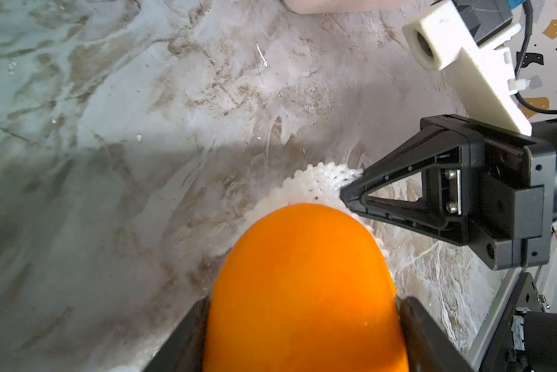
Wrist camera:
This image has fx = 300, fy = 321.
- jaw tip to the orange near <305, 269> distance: 2.2 cm.
